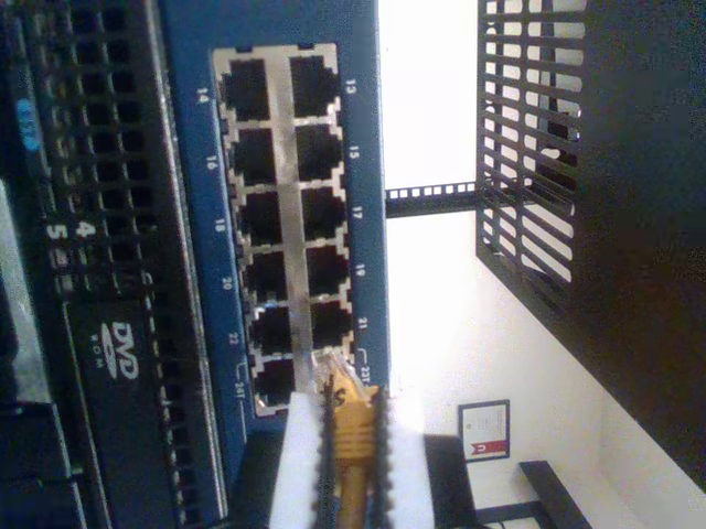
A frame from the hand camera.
Operator: The spot at (113,155) closer than 6.1 cm to the lens?
Robot: Nope
Operator: The spot at (221,119) closer than 31 cm to the lens?
Robot: Yep
Operator: The spot at (634,191) closer than 63 cm to the lens?
Robot: Yep
